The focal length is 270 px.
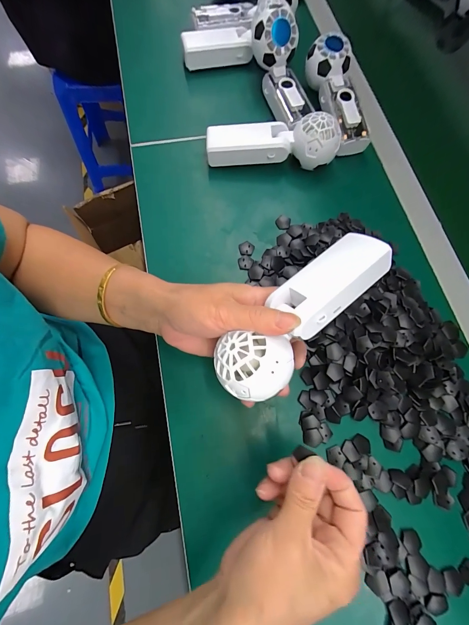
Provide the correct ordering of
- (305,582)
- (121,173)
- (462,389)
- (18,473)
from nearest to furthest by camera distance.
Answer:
1. (305,582)
2. (18,473)
3. (462,389)
4. (121,173)

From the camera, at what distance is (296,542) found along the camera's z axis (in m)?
0.16

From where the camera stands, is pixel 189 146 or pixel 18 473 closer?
pixel 18 473

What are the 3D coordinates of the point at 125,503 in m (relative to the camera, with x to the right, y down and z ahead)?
(-0.132, 0.230, 0.320)

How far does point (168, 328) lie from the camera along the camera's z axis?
0.23m

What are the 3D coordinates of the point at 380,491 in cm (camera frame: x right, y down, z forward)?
(14.0, 17.2, 25.6)

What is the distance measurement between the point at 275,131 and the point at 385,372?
32.2 cm

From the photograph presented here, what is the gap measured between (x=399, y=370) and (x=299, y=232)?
7.66 inches

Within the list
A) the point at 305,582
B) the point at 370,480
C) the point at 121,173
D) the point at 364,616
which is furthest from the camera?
the point at 121,173

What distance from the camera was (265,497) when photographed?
0.20m

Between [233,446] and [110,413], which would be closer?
[233,446]

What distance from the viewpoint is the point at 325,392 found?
11.10 inches

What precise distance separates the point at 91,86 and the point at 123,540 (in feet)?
3.90

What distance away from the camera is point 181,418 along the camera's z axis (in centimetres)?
27.2

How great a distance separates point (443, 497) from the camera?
0.837 feet

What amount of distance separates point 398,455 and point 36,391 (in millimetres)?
327

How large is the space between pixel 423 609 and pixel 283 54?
0.64 meters

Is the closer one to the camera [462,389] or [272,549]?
[272,549]

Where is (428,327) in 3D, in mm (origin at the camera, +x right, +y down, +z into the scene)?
(215, 17, 295)

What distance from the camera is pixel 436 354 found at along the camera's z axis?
0.938 feet

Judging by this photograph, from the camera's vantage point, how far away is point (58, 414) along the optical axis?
0.20 metres

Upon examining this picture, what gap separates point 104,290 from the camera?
0.761 ft

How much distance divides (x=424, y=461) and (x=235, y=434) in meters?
0.19
